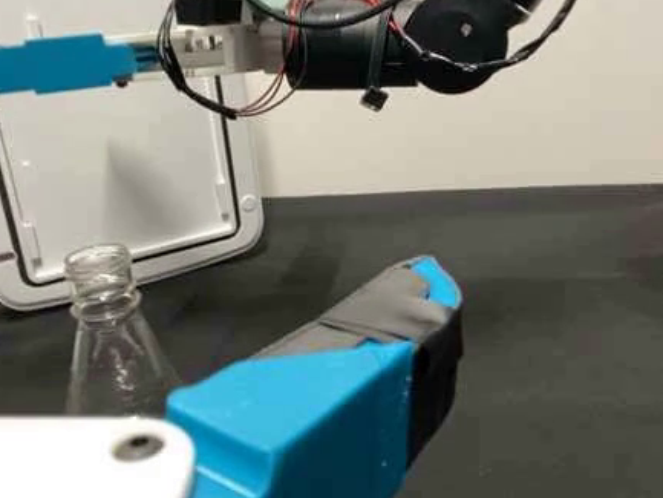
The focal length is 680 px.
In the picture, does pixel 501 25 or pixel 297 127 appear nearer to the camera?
pixel 501 25

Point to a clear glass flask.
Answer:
(111, 330)

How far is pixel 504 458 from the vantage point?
396 mm

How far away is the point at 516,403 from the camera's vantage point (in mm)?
446

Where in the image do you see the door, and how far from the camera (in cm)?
(121,155), 64.7 cm

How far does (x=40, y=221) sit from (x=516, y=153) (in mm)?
562

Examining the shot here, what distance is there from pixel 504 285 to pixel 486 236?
12.9 cm

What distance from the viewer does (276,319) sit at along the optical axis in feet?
1.935

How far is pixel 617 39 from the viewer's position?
0.800 m

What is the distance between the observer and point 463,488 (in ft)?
1.240

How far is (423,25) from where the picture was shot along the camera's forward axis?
1.223 ft

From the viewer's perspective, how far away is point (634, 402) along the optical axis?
0.437 metres

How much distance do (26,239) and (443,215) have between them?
0.448 metres

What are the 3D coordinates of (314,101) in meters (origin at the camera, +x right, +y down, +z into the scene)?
(-0.022, -0.192, 0.882)

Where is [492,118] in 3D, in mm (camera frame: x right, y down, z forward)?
(202, -164, 853)

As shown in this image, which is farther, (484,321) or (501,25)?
(484,321)

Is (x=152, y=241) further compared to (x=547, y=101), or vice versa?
(x=547, y=101)

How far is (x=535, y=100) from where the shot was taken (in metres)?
0.838

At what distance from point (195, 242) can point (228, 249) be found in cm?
3.7
